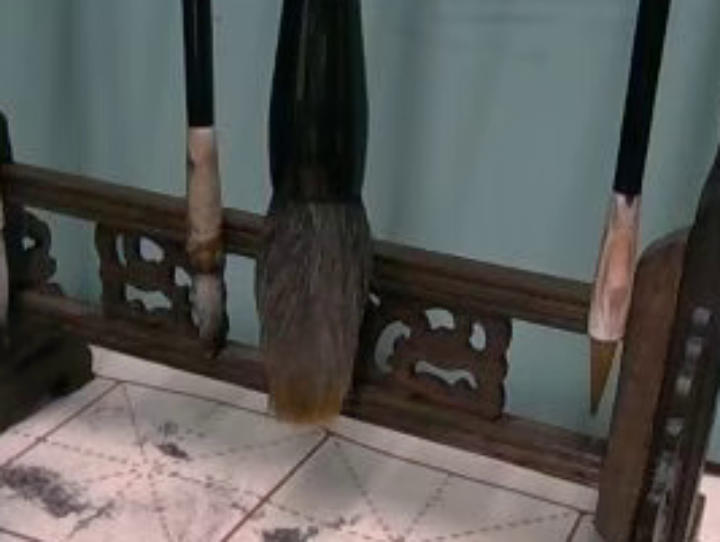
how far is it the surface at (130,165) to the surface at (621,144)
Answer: ~0.267 m
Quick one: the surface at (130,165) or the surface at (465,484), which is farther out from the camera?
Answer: the surface at (130,165)
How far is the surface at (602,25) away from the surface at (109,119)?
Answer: ~0.210 m
